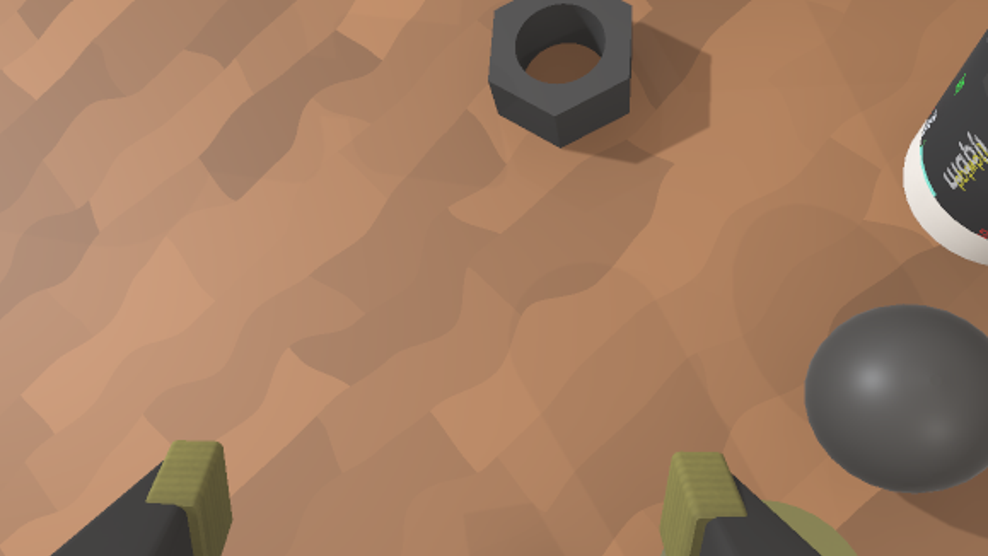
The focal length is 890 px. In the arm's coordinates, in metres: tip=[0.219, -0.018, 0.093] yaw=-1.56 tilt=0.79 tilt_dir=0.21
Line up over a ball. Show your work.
Ball: at (903, 398)
Spot straight below the gripper: (523, 514)
Offset right in the image ≈ 0.084 m
Offset up in the image ≈ 0.022 m
Image right, in the arm's axes = (cos(yaw), sin(yaw)) = (cos(-1.56), sin(-1.56)) = (0.011, -1.000)
Image up, in the arm's axes = (-sin(yaw), cos(yaw)) = (1.000, 0.011)
Move = offset right × image right + offset up × image up = 0.084 × (0.011, -1.000) + 0.022 × (1.000, 0.011) = (0.023, -0.084) m
Goal = tip + move = (0.219, -0.018) + (0.023, -0.084) = (0.242, -0.102) m
Length of the move = √(0.023² + (-0.084)²) = 0.087 m
Lined up before the move (within 0.02 m)? 0.087 ≥ 0.02, so no
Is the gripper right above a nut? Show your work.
Nut: at (570, 101)
Spot straight below the gripper: (523, 514)
Offset right in the image ≈ 0.016 m
Offset up in the image ≈ 0.108 m
Image right, in the arm's axes = (cos(yaw), sin(yaw)) = (cos(-1.56), sin(-1.56)) = (0.011, -1.000)
Image up, in the arm's axes = (-sin(yaw), cos(yaw)) = (1.000, 0.011)
Move = offset right × image right + offset up × image up = 0.016 × (0.011, -1.000) + 0.108 × (1.000, 0.011) = (0.108, -0.015) m
Goal = tip + move = (0.219, -0.018) + (0.108, -0.015) = (0.327, -0.033) m
Length of the move = √(0.108² + (-0.015)²) = 0.109 m
Lined up (within 0.02 m)? 0.109 ≥ 0.02, so no
